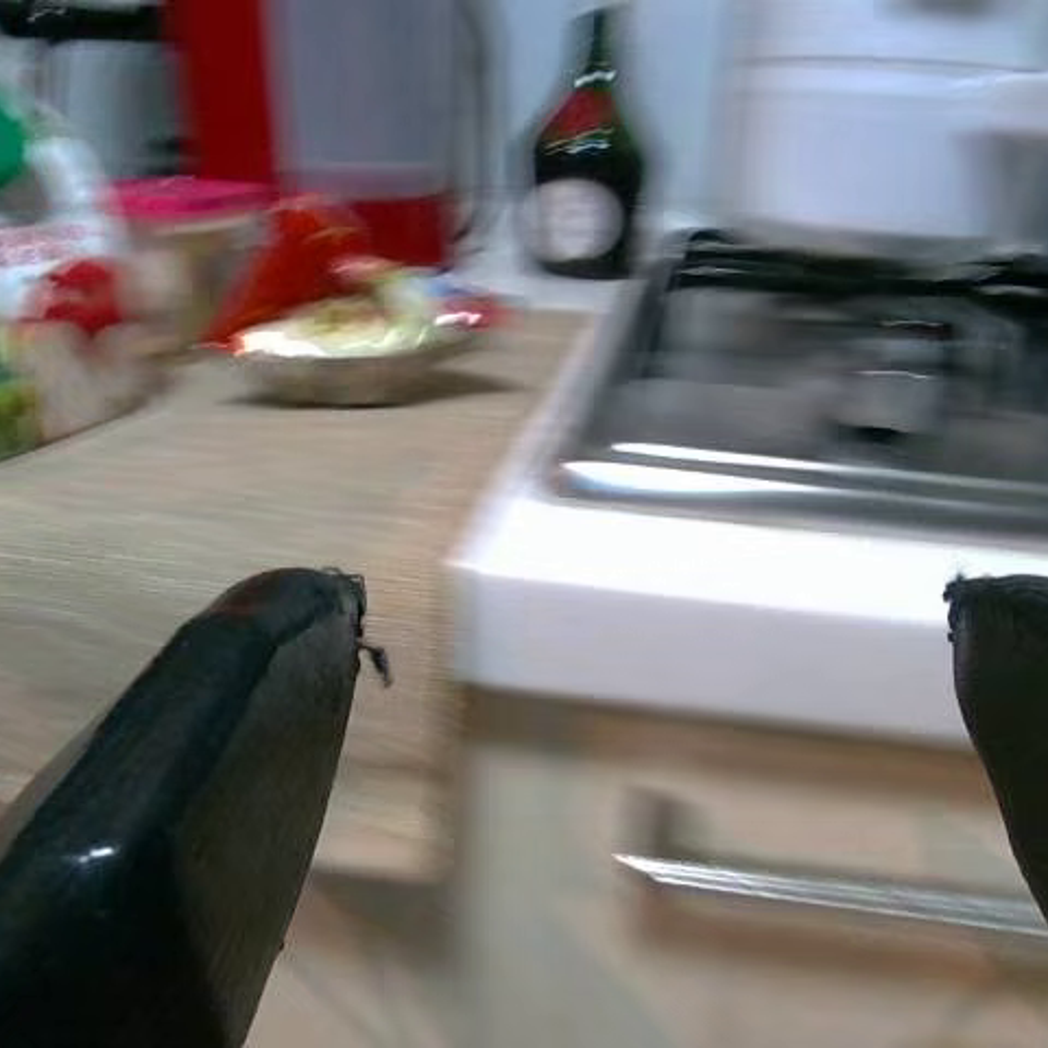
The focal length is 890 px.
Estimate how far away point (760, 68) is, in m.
0.486
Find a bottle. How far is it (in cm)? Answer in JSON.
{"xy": [586, 153], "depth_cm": 59.7}
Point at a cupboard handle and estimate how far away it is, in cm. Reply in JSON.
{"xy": [669, 863], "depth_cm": 24.2}
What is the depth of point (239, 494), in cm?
24.2
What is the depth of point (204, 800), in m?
0.062
